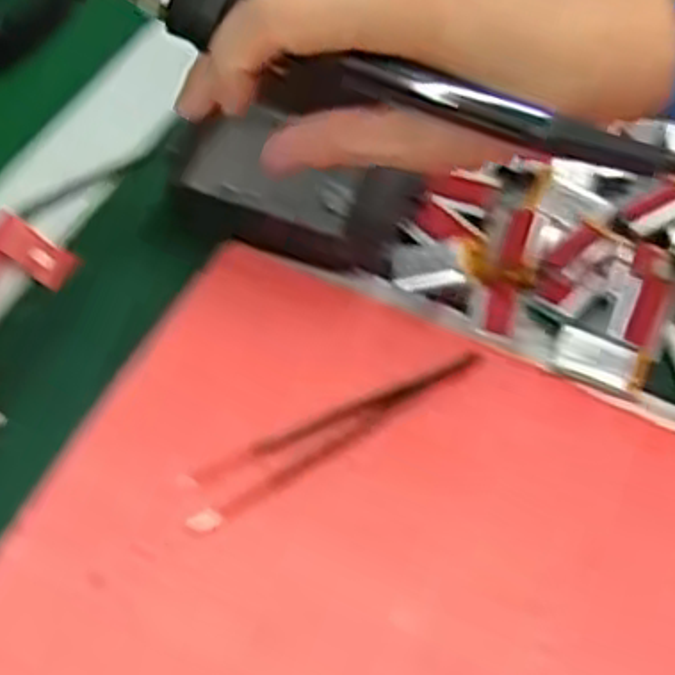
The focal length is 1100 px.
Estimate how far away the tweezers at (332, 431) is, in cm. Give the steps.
Edges: (185, 526), (478, 352)
True size across the view ≈ 11.6 cm
Size in the image = sqrt((478 - 185)^2 + (526 - 352)^2) = 341 px
Depth = focal length * true size / size in the image = 1100 * 11.6 / 341 = 37.4 cm
